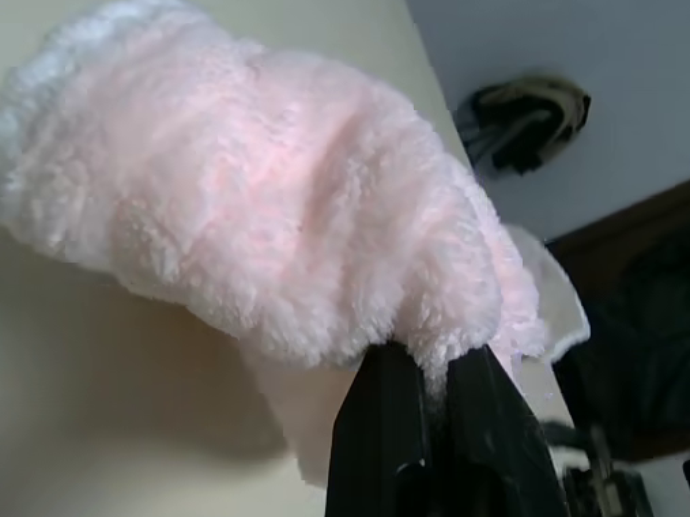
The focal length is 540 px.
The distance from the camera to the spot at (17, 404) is 159 mm.
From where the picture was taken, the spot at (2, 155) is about 101 mm away.
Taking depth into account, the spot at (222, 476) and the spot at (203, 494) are 12 mm apart.
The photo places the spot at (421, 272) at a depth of 101 mm.
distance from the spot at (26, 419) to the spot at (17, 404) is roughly 5 mm
